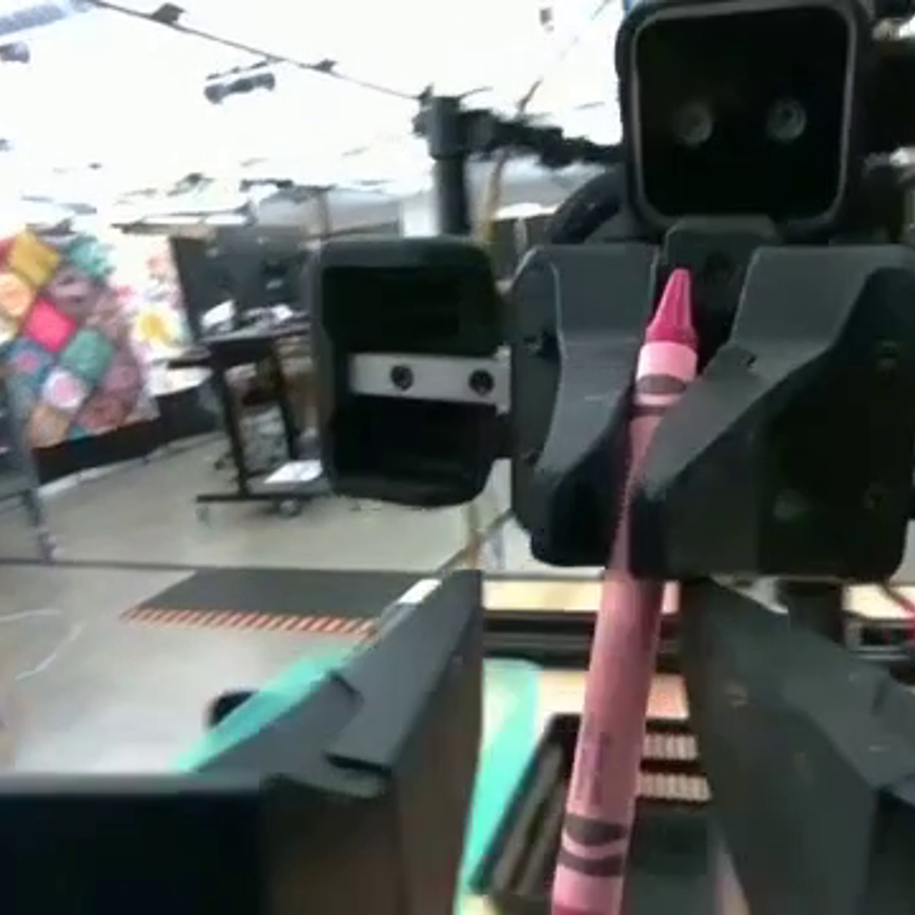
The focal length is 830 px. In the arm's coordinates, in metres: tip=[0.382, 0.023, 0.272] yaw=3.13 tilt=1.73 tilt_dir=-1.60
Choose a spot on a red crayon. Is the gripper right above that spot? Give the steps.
Red crayon: at (590, 873)
Spot straight below the gripper: (586, 608)
Offset right in the picture: about -0.002 m
Offset up in the picture: about -0.005 m
Picture right, in the arm's axes = (cos(yaw), sin(yaw)) = (cos(3.13), sin(3.13)) = (-1.000, 0.012)
Picture up, in the arm's axes = (-sin(yaw), cos(yaw)) = (-0.012, -1.000)
Move = offset right * picture right + offset up * picture up = -0.002 * (-1.000, 0.012) + (-0.005) * (-0.012, -1.000) = (0.002, 0.005) m
Goal = tip + move = (0.382, 0.023) + (0.002, 0.005) = (0.384, 0.028) m
Distance to move = sqrt(0.002^2 + 0.005^2) = 0.005 m
Lined up (within 0.02 m)? 0.005 < 0.02, so yes
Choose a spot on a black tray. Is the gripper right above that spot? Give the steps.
Black tray: at (674, 867)
Spot straight below the gripper: (586, 608)
Offset right in the picture: about 0.053 m
Offset up in the picture: about 0.291 m, after correcting for the viewing angle (in raw pixels, the point is below the landing spot)
Picture right, in the arm's axes = (cos(yaw), sin(yaw)) = (cos(3.13), sin(3.13)) = (-1.000, 0.012)
Picture up, in the arm's axes = (-sin(yaw), cos(yaw)) = (-0.012, -1.000)
Move = offset right * picture right + offset up * picture up = 0.053 * (-1.000, 0.012) + 0.291 * (-0.012, -1.000) = (-0.056, -0.290) m
Goal = tip + move = (0.382, 0.023) + (-0.056, -0.290) = (0.326, -0.267) m
Distance to move = sqrt((-0.056)^2 + (-0.290)^2) = 0.295 m
Lined up (within 0.02 m)? 0.295 >= 0.02, so no
